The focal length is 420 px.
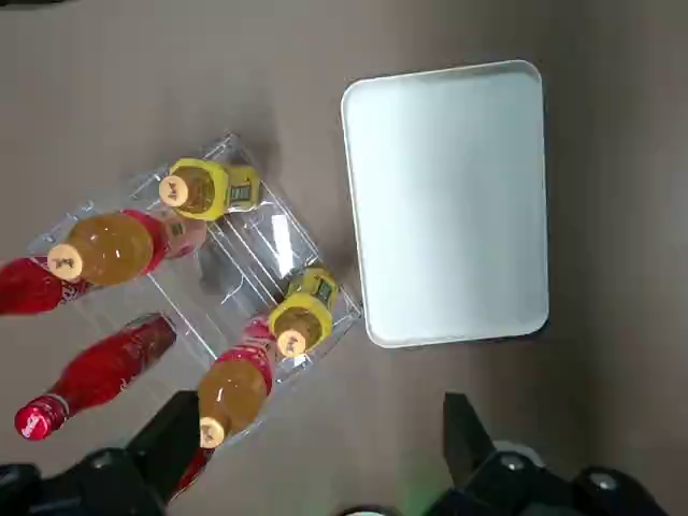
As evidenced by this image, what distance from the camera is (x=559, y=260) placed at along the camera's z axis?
1.952ft

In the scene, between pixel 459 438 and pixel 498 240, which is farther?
pixel 498 240

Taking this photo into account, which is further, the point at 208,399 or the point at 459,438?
the point at 208,399

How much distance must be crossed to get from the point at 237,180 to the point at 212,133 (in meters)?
0.147

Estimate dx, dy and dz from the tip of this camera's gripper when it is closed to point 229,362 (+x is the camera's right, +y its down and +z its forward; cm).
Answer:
(-10.8, 4.8, 26.1)

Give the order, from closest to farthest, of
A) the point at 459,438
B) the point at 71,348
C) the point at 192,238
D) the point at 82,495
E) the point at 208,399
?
the point at 82,495
the point at 459,438
the point at 208,399
the point at 192,238
the point at 71,348

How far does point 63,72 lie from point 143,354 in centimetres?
43.7

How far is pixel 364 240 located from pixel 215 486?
0.486 metres

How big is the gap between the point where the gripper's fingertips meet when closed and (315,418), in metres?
0.544

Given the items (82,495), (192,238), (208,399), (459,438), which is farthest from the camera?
(192,238)

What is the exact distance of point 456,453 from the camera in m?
0.119

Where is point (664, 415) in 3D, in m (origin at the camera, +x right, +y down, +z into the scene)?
(0.489, 0.232, 0.633)

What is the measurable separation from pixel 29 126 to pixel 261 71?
346 mm

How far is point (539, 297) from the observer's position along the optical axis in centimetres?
60.6

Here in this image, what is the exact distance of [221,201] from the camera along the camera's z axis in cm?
43.4

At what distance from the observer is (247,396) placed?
38.8 centimetres

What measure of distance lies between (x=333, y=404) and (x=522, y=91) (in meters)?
0.529

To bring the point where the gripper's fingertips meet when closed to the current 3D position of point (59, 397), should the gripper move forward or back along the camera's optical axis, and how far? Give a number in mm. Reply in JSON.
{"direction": "forward", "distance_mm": 166}

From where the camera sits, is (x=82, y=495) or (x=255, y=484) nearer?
(x=82, y=495)

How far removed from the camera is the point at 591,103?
55.2cm

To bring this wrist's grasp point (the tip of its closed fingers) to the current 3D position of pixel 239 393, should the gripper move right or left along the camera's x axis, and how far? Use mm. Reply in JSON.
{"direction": "left", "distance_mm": 90}

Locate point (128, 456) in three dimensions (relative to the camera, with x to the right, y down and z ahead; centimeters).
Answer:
(-5.3, 4.7, 10.0)

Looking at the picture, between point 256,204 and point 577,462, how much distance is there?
639 mm

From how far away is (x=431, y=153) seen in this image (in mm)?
574

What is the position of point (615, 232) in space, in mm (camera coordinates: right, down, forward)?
(380, -44, 583)

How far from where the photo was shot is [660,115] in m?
0.551

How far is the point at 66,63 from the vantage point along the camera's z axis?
574 mm
